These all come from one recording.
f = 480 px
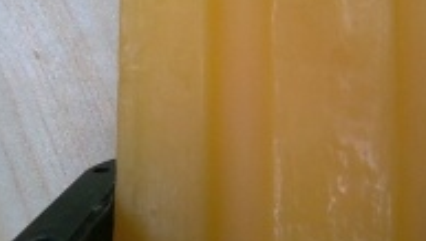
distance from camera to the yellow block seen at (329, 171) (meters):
0.071
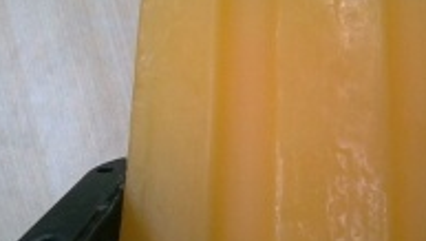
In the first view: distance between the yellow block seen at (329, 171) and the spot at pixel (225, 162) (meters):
0.016
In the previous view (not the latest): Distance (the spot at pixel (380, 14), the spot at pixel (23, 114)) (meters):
0.083
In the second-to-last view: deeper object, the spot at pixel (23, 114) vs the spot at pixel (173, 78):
spot at pixel (23, 114)
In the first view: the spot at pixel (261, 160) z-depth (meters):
0.074
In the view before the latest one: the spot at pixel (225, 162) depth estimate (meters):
0.075
